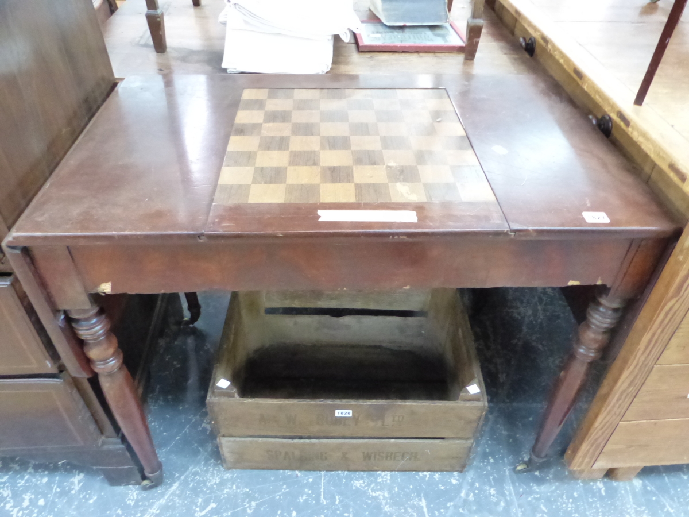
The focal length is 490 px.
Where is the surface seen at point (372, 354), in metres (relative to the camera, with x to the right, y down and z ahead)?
(0.08, 0.26, 1.33)

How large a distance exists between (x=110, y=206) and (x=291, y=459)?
73 centimetres

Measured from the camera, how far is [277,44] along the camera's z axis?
1.15 metres

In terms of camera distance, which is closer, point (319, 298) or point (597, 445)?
point (597, 445)

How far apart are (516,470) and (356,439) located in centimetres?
41

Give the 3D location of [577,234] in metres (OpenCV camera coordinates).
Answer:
(0.33, -0.03, 0.70)

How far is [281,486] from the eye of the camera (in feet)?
3.76

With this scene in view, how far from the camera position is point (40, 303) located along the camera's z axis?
2.42ft

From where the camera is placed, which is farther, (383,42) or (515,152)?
(383,42)

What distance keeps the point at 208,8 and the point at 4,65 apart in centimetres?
102

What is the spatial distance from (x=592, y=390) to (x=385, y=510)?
715 mm

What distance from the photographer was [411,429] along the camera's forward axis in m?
1.06

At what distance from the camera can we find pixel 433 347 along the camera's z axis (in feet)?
4.30

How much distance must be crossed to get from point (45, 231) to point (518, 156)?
74 cm

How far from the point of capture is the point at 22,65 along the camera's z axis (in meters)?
0.74

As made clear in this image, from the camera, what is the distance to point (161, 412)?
129 centimetres

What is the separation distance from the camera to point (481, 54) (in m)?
1.26

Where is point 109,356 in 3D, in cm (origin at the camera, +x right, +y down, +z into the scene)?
(-41, 17, 85)

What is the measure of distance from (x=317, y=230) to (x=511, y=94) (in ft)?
2.03

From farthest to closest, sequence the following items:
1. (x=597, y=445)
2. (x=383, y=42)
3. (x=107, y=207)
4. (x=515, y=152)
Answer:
(x=383, y=42)
(x=597, y=445)
(x=515, y=152)
(x=107, y=207)

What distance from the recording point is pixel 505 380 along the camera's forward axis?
1381 millimetres

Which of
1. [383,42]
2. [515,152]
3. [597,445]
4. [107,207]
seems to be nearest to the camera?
[107,207]

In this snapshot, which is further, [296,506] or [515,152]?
[296,506]
